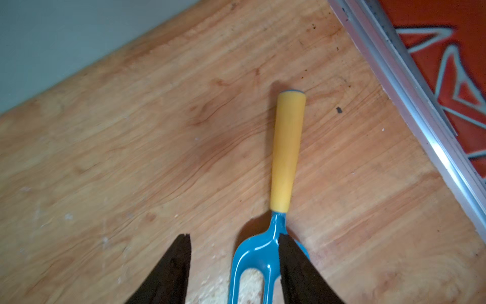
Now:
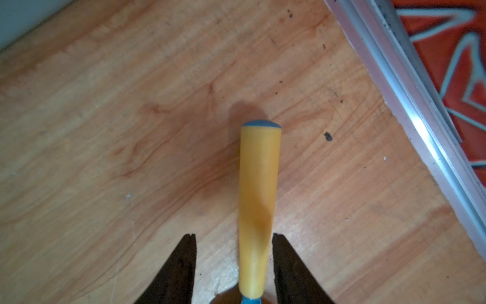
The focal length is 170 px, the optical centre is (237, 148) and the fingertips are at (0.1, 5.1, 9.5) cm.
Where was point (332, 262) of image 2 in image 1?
[340, 205]
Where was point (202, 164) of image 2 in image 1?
[248, 121]
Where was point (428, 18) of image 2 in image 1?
[419, 35]
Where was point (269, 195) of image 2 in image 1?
[296, 138]
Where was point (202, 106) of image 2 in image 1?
[251, 82]
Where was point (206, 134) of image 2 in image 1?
[252, 101]
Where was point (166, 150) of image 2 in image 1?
[224, 110]
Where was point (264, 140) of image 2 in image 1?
[295, 100]
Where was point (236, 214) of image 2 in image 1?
[269, 159]
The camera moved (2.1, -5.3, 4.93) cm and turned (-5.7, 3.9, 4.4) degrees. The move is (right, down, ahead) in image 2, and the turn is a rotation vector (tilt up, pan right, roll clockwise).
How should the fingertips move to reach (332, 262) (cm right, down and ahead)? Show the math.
Match in image 1: (340, 205)
Lens distortion: small
With the camera's turn undone = (340, 205) rotated by (5.7, -3.9, -4.4) degrees = (326, 178)
Shift in y = 178 - 262 = -84 px
Pixels from centre = 178 - 148 = 30 px
Depth = (focal length × move down - pixels from centre × move ahead) / shift = (170 × (-5.3) - 30 × 4.93) / (-84) = (-901 - 147.9) / (-84) = -1048.9 / (-84) = 12.5 cm
Right of the camera ≈ 6.9 cm
Down from the camera ≈ 7.9 cm
Offset = (right, down, depth) - fingertips = (6.9, 7.9, 12.5) - (0.1, 5.1, 9.5) = (6.8, 2.8, 3.0) cm
Between the fingers? no
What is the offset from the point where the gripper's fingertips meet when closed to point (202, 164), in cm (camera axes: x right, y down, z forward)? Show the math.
Match in image 1: (248, 121)
Lens distortion: small
With the camera's turn undone = (248, 121) rotated by (5.7, -3.9, -4.4) degrees = (234, 103)
Shift in y = 103 - 164 = -61 px
Pixels from centre = 103 - 148 = -45 px
Depth = (focal length × move down - pixels from centre × move ahead) / shift = (170 × (-5.3) - (-45) × 4.93) / (-61) = (-901 - (-221.85)) / (-61) = -679.15 / (-61) = 11.1 cm
Right of the camera = (x - centre x) × depth / focal length = (202 - 237) × 11.1 / 170 = -2.3 cm
Down from the camera = (y - centre y) × depth / focal length = (164 - 148) × 11.1 / 170 = 1.0 cm
Offset = (right, down, depth) - fingertips = (-2.3, 1.0, 11.1) - (0.1, 5.1, 9.5) = (-2.4, -4.1, 1.6) cm
Between the fingers? no
